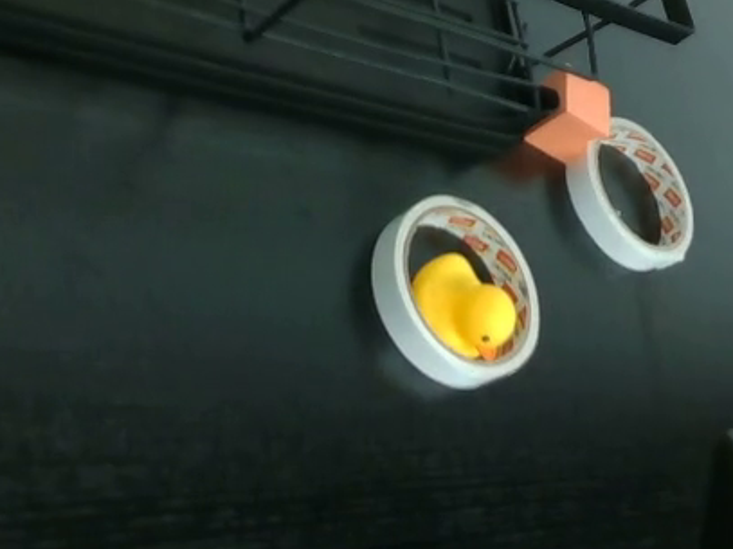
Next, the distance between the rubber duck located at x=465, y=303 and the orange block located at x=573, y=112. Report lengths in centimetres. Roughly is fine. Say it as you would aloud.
sixteen centimetres
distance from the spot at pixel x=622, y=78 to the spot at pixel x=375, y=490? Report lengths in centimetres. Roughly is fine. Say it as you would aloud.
thirty-nine centimetres
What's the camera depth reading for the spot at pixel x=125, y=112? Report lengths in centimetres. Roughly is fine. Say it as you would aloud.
forty-eight centimetres
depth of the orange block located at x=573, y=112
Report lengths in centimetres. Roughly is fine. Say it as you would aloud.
sixty-two centimetres
